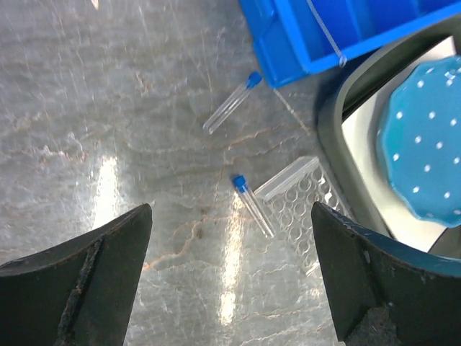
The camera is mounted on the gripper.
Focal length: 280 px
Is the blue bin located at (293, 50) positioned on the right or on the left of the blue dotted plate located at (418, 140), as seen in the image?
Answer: left
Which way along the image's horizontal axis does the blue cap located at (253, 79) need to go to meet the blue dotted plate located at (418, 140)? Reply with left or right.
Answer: right
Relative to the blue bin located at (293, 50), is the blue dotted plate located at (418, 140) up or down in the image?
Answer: down
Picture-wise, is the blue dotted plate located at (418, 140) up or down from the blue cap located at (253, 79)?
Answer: down
